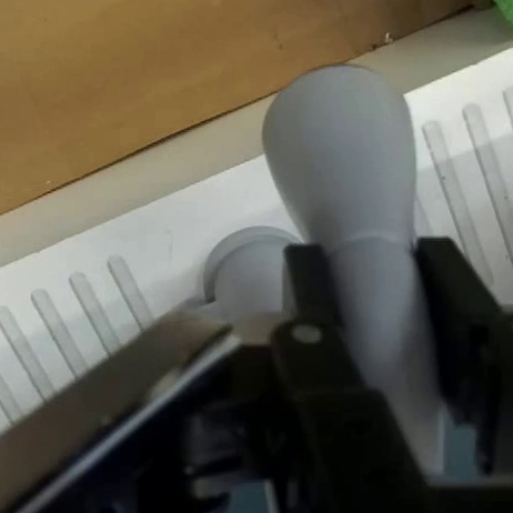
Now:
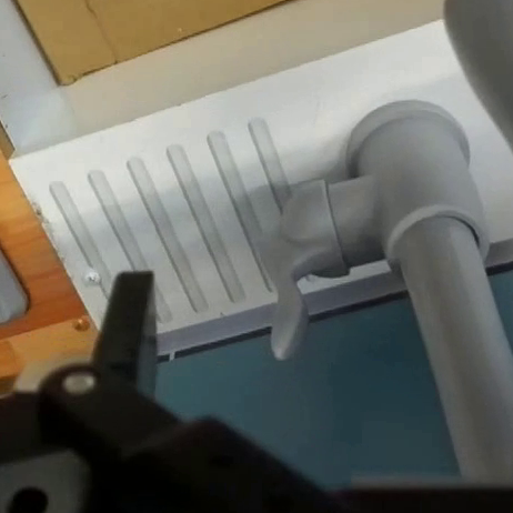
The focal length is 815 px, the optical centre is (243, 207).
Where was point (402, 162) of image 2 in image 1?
[249, 283]
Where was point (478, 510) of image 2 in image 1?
on the gripper
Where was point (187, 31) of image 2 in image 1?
[54, 183]
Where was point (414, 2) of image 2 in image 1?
[253, 138]
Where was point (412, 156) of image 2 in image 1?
[257, 276]
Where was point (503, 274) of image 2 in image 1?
hidden
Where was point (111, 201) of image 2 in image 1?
out of view
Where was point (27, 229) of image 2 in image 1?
out of view
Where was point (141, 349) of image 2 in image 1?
on the gripper
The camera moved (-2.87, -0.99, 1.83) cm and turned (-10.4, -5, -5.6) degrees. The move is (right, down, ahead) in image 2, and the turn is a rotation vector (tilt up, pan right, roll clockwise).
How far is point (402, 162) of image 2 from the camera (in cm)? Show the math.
Same point in image 1: (249, 283)
Lens distortion: small
Corrected for the turn = (249, 283) rotated by (10.4, 5, 5.6) degrees = (320, 139)
Shift in x = 320 − 402 = -82 px
Pixels from centre = 320 − 243 = 77 px
Depth = (focal length × move right − pixels from centre × move ahead) / shift = (815 × (-2.87) − 77 × 1.83) / (-82) = (-2339.05 − 140.91) / (-82) = -2479.96 / (-82) = 30.2 cm
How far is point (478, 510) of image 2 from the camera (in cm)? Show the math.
Same point in image 1: it moves with the camera, so can't triangulate
Depth ≈ 9.2 cm
